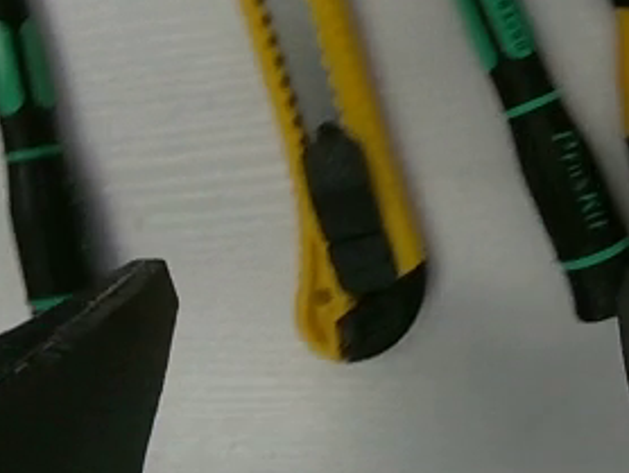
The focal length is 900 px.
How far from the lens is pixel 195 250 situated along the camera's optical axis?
217 millimetres

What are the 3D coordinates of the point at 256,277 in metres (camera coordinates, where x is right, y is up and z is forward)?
(-0.013, -0.009, 0.215)

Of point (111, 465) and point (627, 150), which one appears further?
point (627, 150)

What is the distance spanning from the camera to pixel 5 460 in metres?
0.094

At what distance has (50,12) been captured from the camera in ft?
0.692

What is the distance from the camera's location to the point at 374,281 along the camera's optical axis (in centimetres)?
19.9

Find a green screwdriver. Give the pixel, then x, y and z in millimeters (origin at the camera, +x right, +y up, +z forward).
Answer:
[526, 96], at (44, 29, 180)

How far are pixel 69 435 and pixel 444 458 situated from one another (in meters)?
0.125

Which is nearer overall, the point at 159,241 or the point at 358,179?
the point at 358,179

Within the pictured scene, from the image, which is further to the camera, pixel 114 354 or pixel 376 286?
pixel 376 286

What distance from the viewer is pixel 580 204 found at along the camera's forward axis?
18.0cm

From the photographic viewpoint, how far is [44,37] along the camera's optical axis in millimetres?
213

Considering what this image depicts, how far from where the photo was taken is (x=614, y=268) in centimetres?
18.2

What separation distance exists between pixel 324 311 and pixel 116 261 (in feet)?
0.176

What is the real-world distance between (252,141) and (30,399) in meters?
0.116

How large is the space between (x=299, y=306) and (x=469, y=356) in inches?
1.61

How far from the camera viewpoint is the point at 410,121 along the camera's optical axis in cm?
19.8

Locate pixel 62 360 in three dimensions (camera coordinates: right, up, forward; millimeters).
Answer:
(-29, -14, 107)
